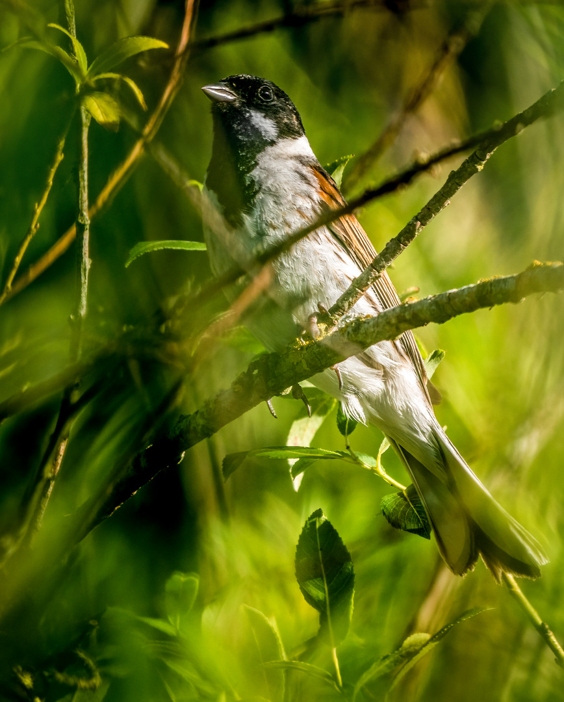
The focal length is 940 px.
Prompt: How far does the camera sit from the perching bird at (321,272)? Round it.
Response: The perching bird at (321,272) sits about 9 inches away.

